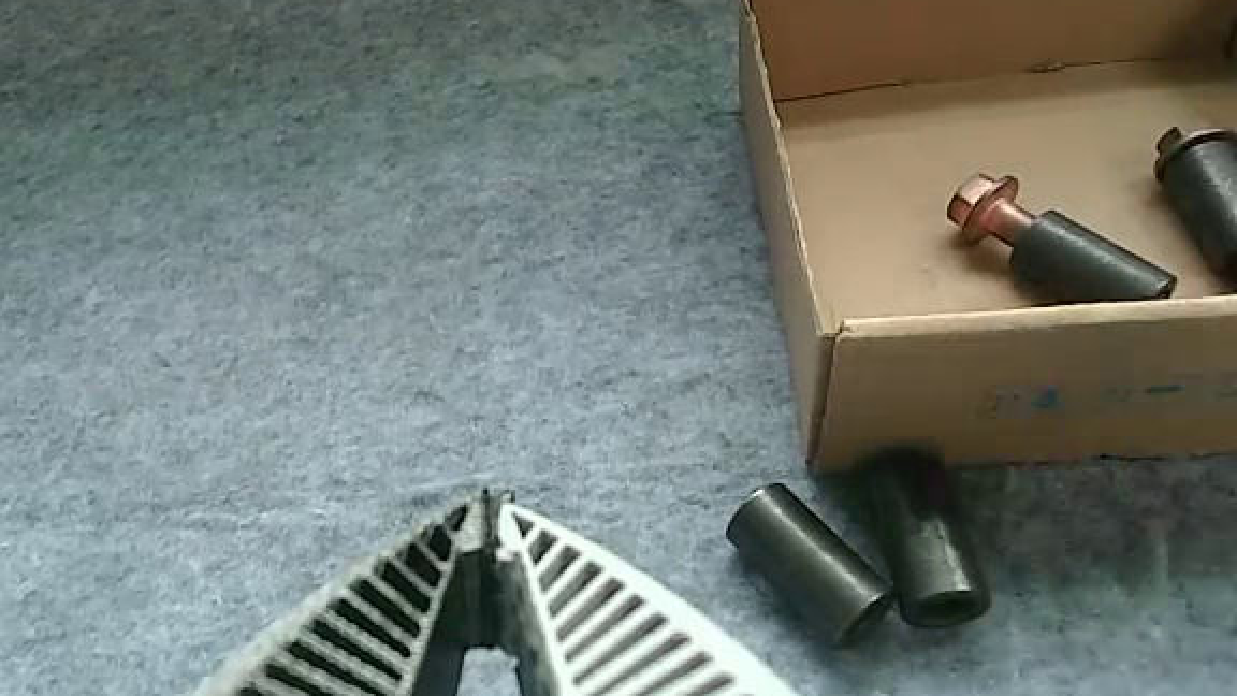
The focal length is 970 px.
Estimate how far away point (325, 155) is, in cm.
34.2
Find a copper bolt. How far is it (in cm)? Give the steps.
Location: (982, 207)
Endpoints: (991, 179), (991, 233)
Size in the image = 233 - 179 = 54 px
Physical size ≈ 1.4 cm
Depth = focal length × physical size / size in the image = 970 × 1.4 / 54 = 25.1 cm
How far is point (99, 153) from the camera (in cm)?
36.4
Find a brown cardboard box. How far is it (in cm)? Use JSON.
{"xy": [1034, 50], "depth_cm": 30.5}
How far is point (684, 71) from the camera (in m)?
0.343
